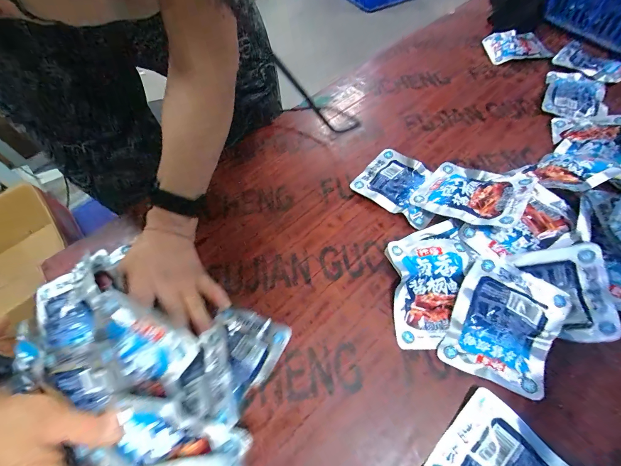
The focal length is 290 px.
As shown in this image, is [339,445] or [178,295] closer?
[339,445]

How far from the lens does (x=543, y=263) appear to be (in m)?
0.32

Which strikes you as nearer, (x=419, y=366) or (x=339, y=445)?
(x=339, y=445)

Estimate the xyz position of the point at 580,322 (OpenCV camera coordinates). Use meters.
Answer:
(0.283, 0.093, 0.301)

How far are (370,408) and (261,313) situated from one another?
15.2 cm

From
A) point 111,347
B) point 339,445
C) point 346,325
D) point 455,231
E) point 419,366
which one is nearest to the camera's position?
point 111,347

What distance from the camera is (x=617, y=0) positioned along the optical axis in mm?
572

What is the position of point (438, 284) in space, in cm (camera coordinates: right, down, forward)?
(14.6, 5.9, 32.9)

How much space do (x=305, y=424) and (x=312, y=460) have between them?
0.095ft

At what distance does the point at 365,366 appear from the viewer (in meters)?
0.31

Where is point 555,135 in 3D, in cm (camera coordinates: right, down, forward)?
(44.2, -17.6, 51.9)

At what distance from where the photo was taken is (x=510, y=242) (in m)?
0.34

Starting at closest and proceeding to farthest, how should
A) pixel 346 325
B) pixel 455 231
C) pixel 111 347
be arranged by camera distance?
pixel 111 347, pixel 346 325, pixel 455 231

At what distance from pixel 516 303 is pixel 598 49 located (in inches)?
25.33

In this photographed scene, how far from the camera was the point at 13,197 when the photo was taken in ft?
2.78

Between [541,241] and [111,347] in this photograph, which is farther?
[541,241]

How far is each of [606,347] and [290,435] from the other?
323mm

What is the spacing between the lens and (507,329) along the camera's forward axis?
293 mm

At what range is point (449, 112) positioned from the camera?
0.54m

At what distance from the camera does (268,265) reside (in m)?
0.38

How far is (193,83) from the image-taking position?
0.31 m

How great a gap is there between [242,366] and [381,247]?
0.726 feet

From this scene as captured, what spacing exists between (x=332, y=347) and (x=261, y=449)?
0.12 meters
